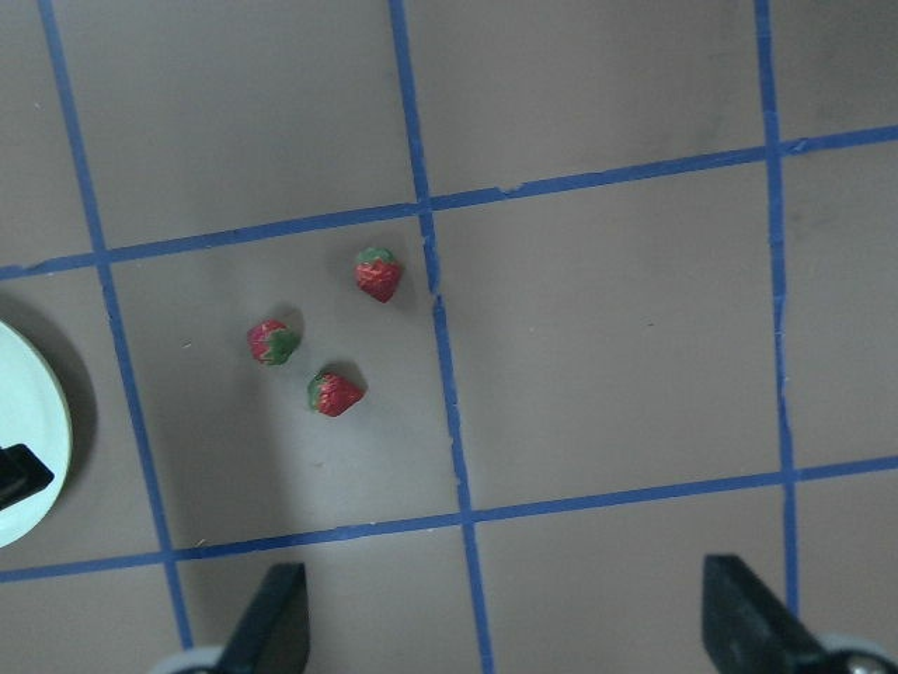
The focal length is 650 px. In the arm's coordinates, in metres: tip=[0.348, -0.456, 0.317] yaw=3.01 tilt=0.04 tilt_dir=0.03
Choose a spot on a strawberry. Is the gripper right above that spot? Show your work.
Strawberry: at (379, 273)
Where the gripper would land: (490, 367)
Gap right in the picture ≈ -0.074 m
Gap up in the picture ≈ 0.072 m
Picture right, in the arm's axes = (cos(yaw), sin(yaw)) = (cos(3.01), sin(3.01)) = (-0.991, 0.131)
Picture up, in the arm's axes = (-sin(yaw), cos(yaw)) = (-0.131, -0.991)
Move = gap right * picture right + gap up * picture up = -0.074 * (-0.991, 0.131) + 0.072 * (-0.131, -0.991) = (0.064, -0.081) m
Target = tip + move = (0.348, -0.456) + (0.064, -0.081) = (0.412, -0.537) m
Distance to move = sqrt(0.064^2 + (-0.081)^2) = 0.103 m
Lined up (within 0.02 m)? 0.103 >= 0.02, so no
